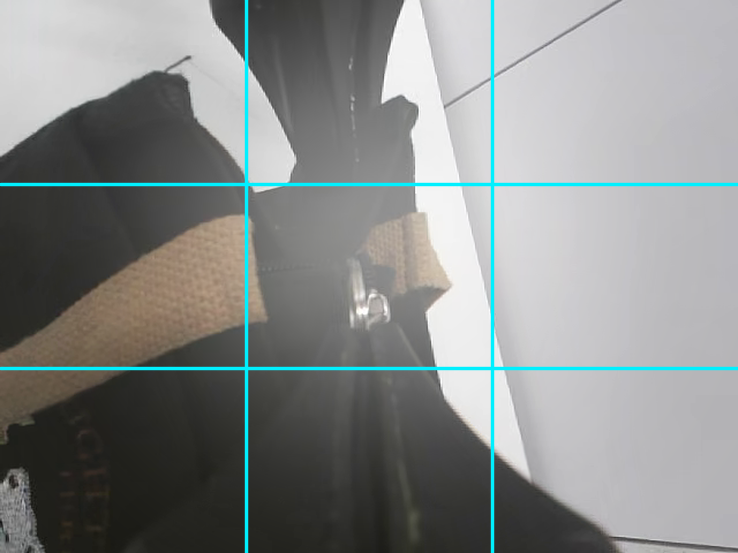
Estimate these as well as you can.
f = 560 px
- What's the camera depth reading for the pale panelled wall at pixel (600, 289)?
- 42.4 cm
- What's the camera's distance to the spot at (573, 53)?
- 46.0 cm
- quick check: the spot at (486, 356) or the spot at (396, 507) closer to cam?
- the spot at (396, 507)
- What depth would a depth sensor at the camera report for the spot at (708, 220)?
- 37.1 cm
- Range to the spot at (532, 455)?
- 46.6 cm
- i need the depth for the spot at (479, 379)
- 44.3 cm
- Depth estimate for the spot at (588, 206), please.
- 43.3 cm
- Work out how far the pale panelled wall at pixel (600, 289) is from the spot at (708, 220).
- 8.7 cm
